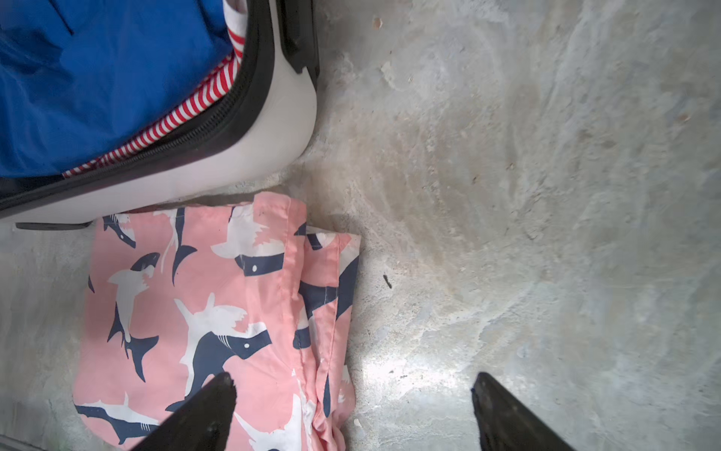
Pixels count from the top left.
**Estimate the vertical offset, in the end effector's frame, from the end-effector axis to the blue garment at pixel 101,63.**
5 inches up

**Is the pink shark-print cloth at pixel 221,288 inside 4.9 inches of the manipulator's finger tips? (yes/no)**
No

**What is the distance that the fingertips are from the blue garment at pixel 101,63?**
12 inches

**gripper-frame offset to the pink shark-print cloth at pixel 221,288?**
4 inches left, 2 inches down, 5 inches forward

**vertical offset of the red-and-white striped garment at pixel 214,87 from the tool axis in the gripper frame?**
4 inches up

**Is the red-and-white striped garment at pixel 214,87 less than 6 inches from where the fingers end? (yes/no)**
No

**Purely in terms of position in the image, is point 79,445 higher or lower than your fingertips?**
Lower

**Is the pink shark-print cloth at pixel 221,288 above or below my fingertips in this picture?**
Above

